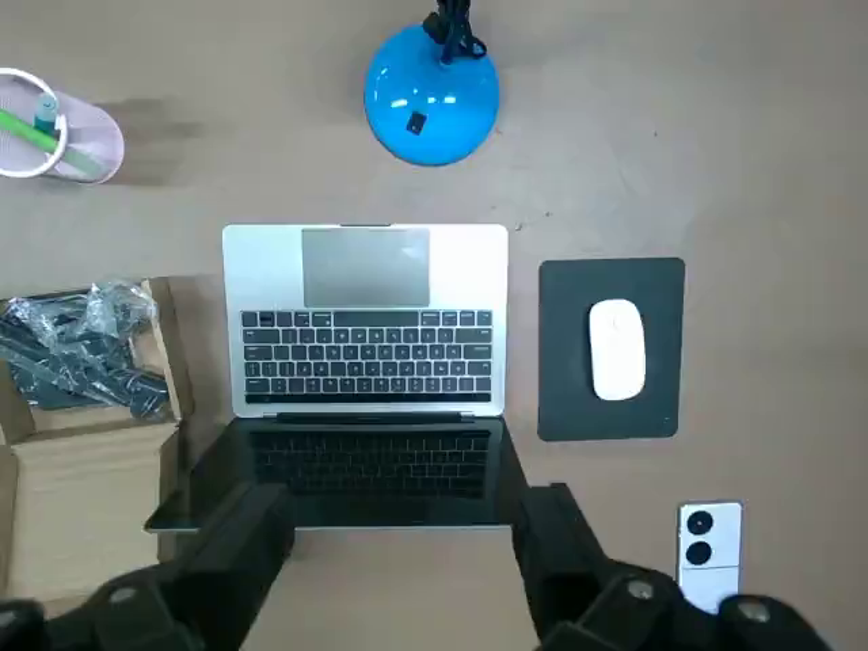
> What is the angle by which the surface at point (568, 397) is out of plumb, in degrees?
90°
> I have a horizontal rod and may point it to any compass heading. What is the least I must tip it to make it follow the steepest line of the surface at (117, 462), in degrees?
31°
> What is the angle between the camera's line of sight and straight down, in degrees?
8°
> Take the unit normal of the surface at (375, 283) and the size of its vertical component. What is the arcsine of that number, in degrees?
90°
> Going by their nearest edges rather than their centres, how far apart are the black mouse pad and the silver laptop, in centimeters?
3.9 cm
